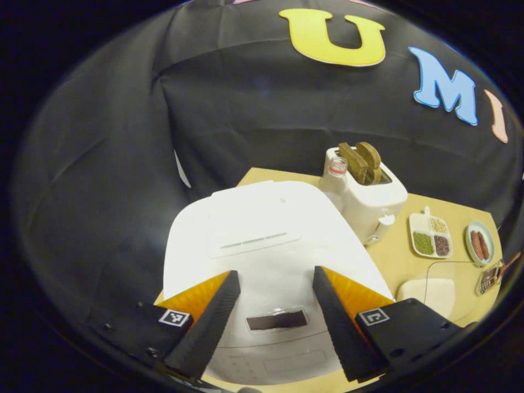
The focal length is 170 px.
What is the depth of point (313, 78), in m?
0.439
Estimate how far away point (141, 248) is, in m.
0.612
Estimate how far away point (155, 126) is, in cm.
55.1
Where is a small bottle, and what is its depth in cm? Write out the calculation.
Pixel: (332, 182)
Edges: (318, 181), (346, 185)
Span in the image = sqrt((346 - 318)^2 + (185 - 181)^2) = 28 px
True span: about 5.9 cm
Distance = focal length * true span / span in the image = 170 * 5.9 / 28 = 35.8 cm
